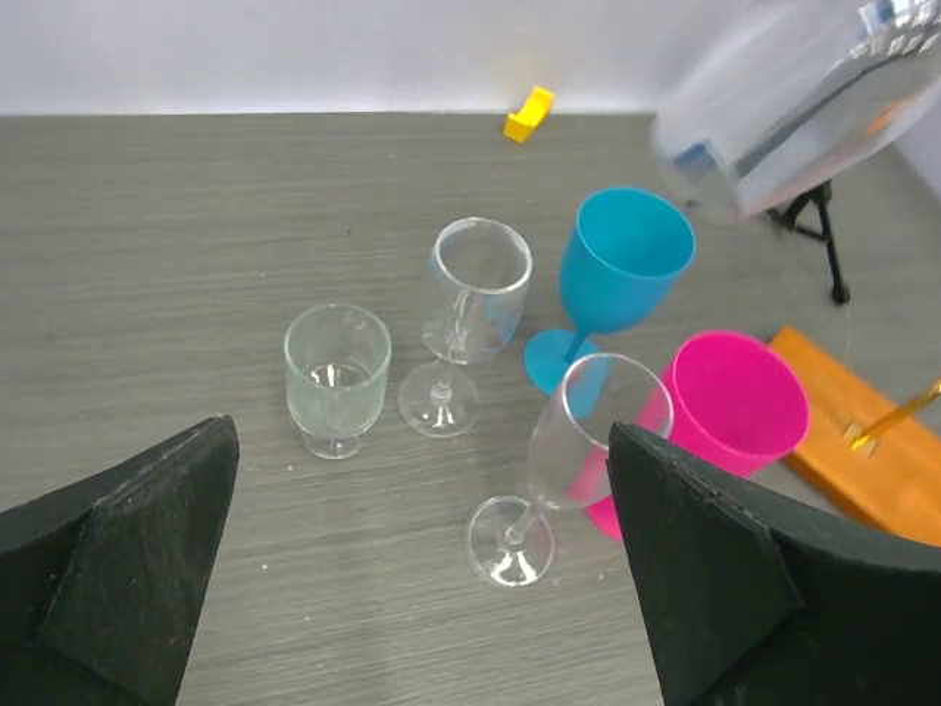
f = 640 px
**Question:** To move the blue goblet away from the middle of the image, do I slide it left or right?
**Answer:** right

**Question:** Which image direction, right or left, takes a centred tool away from the blue goblet?
**Answer:** left

